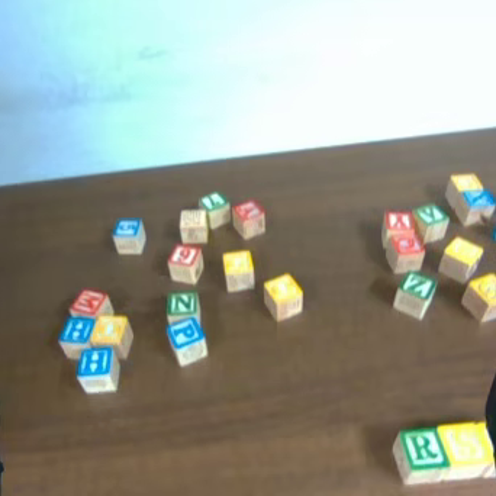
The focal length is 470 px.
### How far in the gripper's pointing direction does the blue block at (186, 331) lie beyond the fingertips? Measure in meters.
0.297 m

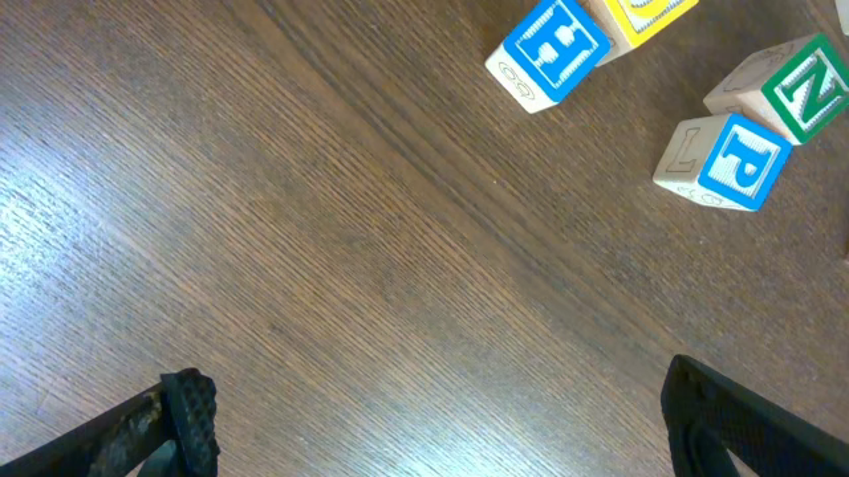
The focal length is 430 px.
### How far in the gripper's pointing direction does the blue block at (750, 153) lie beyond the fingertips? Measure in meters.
0.094 m

